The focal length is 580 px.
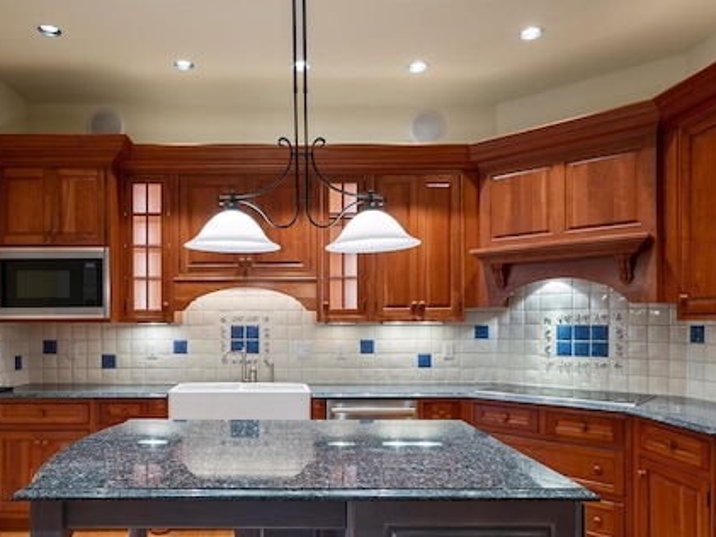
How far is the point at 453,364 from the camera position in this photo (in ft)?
14.0

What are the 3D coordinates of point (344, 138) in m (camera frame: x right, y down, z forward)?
(-0.11, -0.95, 4.43)

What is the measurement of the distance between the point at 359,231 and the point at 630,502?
7.01 feet

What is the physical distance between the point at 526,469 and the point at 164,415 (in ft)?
8.31

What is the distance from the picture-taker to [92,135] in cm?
381

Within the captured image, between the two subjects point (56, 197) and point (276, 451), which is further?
point (56, 197)

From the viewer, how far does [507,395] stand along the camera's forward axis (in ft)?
11.7

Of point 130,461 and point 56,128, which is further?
point 56,128

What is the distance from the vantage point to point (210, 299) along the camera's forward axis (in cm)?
424

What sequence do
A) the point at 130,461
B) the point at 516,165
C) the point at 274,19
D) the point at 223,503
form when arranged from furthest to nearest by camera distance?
1. the point at 516,165
2. the point at 274,19
3. the point at 130,461
4. the point at 223,503

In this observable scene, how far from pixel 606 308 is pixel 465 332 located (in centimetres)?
94

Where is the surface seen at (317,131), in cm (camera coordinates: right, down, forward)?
(-32, -101, 449)

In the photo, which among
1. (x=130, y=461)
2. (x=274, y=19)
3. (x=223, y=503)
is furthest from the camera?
(x=274, y=19)

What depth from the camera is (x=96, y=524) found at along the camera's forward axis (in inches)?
57.7

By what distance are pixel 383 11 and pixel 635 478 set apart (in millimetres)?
2750

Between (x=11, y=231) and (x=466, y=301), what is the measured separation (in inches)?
120

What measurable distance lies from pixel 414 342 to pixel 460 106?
175cm

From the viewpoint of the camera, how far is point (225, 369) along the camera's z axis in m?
4.17

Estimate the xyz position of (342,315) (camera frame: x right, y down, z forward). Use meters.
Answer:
(-0.11, 0.33, 3.99)

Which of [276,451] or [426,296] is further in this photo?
[426,296]

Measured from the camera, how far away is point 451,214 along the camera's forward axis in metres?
4.09

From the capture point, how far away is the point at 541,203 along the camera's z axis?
376 centimetres

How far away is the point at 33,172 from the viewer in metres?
3.75
